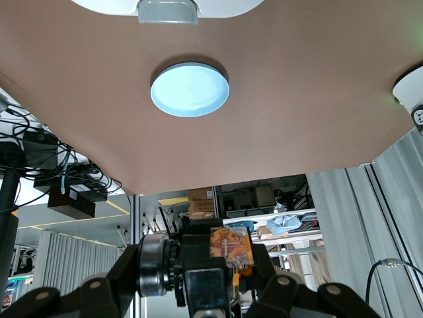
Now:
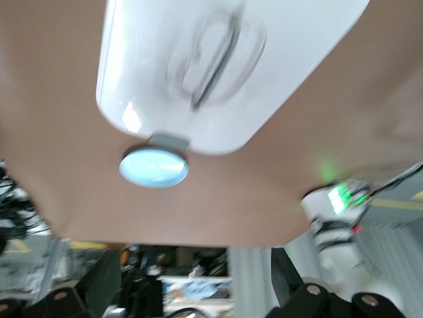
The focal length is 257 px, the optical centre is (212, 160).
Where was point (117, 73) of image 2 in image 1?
out of view
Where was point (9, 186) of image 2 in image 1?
[65, 151]
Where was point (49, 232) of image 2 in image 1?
[122, 190]
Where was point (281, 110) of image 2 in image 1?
out of view
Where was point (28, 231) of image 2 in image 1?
[106, 192]
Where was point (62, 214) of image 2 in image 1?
[125, 170]
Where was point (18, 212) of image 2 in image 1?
[88, 175]
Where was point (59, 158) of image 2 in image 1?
[91, 107]
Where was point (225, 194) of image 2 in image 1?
[285, 106]
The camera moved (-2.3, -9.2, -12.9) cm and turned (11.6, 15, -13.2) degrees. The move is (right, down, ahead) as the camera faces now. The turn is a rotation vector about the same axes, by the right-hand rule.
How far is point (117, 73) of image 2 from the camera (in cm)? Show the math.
Same point in image 1: out of view, so can't triangulate
Depth by eye ≈ 30.7 cm
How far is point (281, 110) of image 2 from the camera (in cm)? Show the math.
Same point in image 1: out of view, so can't triangulate
Depth by eye ≈ 58.3 cm
